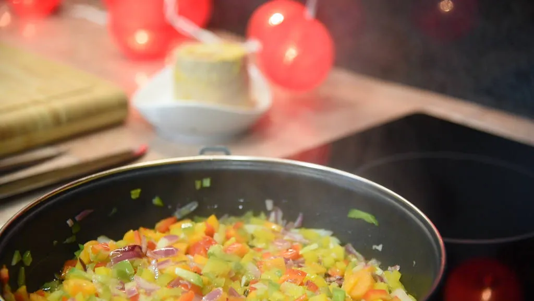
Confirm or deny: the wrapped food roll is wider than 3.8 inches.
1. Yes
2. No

2. No

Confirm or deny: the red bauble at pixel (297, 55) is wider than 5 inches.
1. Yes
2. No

2. No

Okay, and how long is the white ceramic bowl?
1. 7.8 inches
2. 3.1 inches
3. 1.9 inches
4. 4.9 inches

4. 4.9 inches

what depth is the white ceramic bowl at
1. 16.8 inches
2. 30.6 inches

2. 30.6 inches

